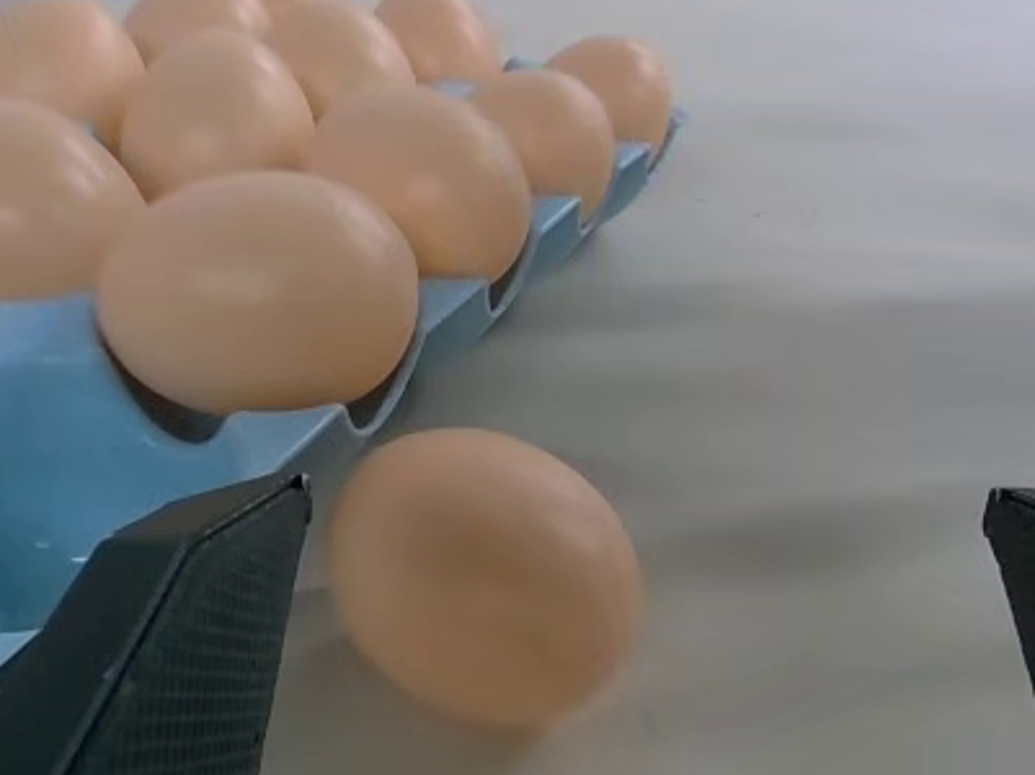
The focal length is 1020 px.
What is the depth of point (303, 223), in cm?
15.6
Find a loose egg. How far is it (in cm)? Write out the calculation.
Position in the image: (483, 572)
Edge pixels: (347, 486), (620, 668)
Span in the image = √((620 − 347)² + (668 − 486)²) = 328 px
Actual span ≈ 4.8 cm
Distance from the camera = focal length × actual span / span in the image = 1020 × 4.8 / 328 = 14.9 cm
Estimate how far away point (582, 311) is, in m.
0.25
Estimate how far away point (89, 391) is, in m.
0.16
